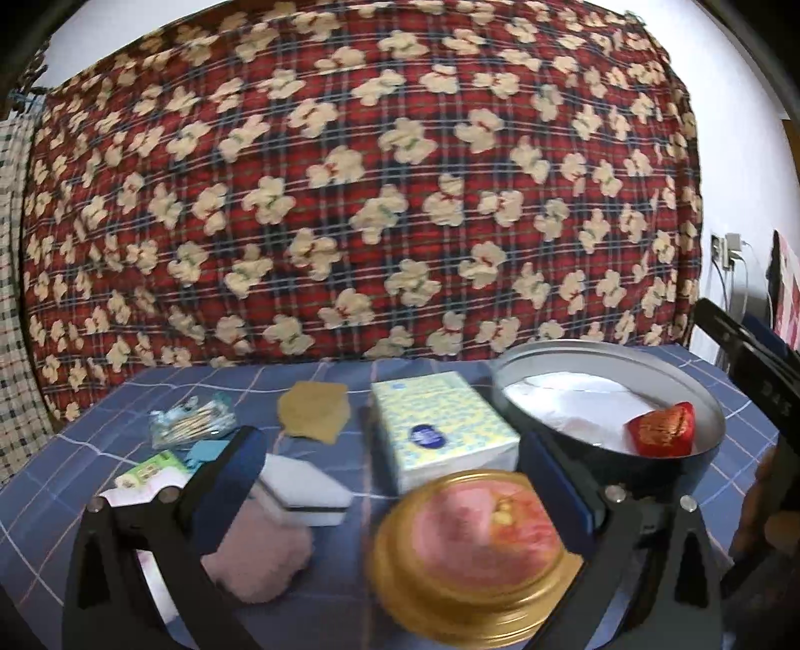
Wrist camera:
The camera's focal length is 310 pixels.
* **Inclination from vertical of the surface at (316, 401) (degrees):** 84
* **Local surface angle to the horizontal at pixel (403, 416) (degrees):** 5
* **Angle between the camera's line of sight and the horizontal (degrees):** 16
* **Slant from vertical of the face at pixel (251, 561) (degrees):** 80
